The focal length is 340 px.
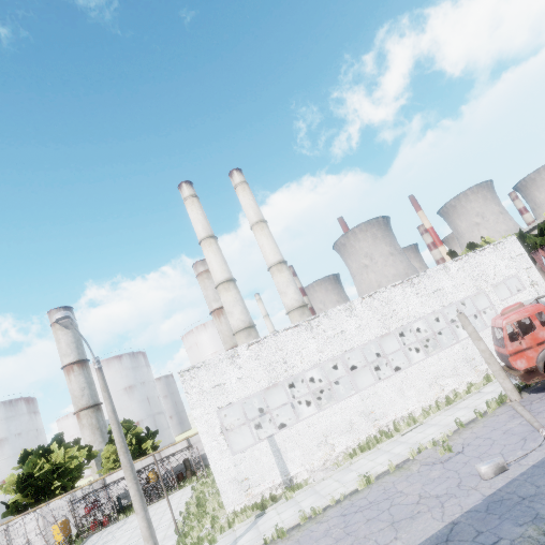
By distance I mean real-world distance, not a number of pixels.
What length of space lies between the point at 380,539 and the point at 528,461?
5.13m

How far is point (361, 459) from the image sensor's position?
16.8m

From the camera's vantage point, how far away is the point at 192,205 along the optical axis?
44.7 m

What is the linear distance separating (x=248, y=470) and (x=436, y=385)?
1241cm

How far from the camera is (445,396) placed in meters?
20.1

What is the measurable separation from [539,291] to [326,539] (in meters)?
23.7

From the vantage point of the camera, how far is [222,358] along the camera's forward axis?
19555 mm

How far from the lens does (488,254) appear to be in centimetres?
2496

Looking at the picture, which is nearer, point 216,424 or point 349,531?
point 349,531

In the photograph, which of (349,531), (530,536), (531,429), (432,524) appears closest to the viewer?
(530,536)

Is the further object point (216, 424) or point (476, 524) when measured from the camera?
point (216, 424)

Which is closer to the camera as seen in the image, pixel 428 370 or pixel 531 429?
pixel 531 429

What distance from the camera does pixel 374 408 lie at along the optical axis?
19.7m

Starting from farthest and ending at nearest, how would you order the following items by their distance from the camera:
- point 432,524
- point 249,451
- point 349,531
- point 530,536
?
point 249,451 > point 349,531 > point 432,524 > point 530,536

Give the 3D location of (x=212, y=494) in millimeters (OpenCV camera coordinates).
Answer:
(-3827, 14419, 21565)

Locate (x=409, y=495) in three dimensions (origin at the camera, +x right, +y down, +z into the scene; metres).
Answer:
(4.71, 7.69, 11.17)

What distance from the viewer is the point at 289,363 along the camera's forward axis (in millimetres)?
19978

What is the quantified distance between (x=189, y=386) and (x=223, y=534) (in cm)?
713

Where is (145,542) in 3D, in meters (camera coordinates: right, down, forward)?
(-4.36, 9.33, 11.47)

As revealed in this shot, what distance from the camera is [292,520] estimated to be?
13369 mm

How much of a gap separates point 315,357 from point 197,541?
422 inches

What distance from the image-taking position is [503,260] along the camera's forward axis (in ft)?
82.0

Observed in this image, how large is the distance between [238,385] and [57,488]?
31.2 metres
